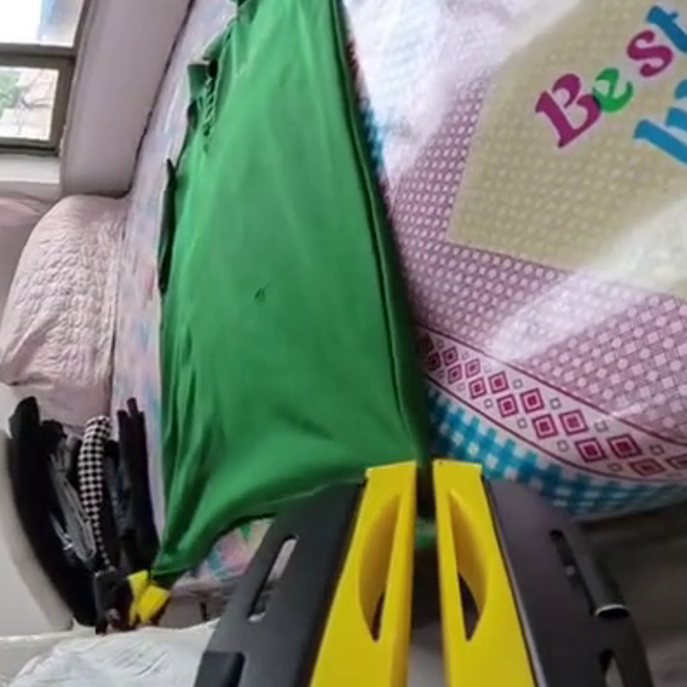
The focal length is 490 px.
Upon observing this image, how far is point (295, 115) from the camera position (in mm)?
414

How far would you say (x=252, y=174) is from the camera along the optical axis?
0.503m

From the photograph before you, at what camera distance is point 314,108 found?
37.3 cm

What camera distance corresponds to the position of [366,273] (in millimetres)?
279

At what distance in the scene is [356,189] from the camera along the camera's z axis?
29.8 cm

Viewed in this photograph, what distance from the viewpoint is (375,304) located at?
0.268 metres
